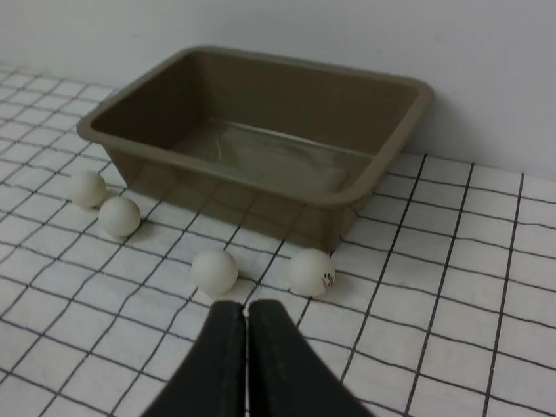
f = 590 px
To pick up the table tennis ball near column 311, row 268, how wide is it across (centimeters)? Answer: The real width of the table tennis ball near column 311, row 268 is roughly 3.8 centimeters.
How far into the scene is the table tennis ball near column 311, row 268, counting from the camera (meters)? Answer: Relative to the camera, the table tennis ball near column 311, row 268 sits at a depth of 0.487 meters.
